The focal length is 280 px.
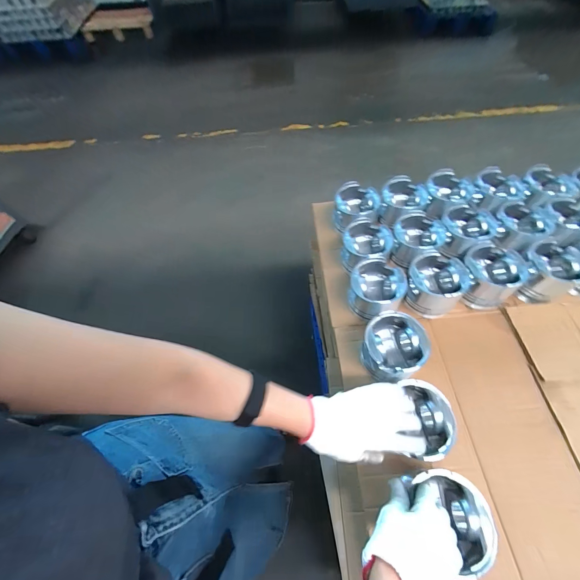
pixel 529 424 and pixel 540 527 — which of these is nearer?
pixel 540 527

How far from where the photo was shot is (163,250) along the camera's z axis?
7.426 ft

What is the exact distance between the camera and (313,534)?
1.11m

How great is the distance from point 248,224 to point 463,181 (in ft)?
5.43

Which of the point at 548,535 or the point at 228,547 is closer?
the point at 548,535

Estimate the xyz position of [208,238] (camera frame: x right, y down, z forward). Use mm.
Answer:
(-638, -402, 2167)

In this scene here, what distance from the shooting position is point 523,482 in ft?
1.49

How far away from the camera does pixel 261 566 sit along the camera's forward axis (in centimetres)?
68.8

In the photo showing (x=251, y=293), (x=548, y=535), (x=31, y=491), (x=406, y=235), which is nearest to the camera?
(x=31, y=491)

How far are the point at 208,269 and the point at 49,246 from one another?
1136 millimetres

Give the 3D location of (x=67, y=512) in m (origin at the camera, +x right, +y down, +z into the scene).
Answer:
(-0.135, 0.135, 0.168)

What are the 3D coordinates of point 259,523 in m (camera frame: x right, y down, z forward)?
(-0.074, 0.565, 0.674)

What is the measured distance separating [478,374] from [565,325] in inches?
8.90

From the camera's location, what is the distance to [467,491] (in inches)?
15.20

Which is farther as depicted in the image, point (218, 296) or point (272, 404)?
point (218, 296)

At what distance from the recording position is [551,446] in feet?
1.53

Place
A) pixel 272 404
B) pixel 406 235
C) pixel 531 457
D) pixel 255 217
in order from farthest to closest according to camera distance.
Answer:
pixel 255 217
pixel 406 235
pixel 531 457
pixel 272 404

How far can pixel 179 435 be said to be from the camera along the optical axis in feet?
1.65

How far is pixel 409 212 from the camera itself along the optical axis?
2.183 feet

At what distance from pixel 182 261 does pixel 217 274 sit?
0.37 meters

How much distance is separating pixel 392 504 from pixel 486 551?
4.97 inches

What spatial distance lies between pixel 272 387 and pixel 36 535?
0.25 m

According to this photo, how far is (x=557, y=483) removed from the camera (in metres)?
0.44
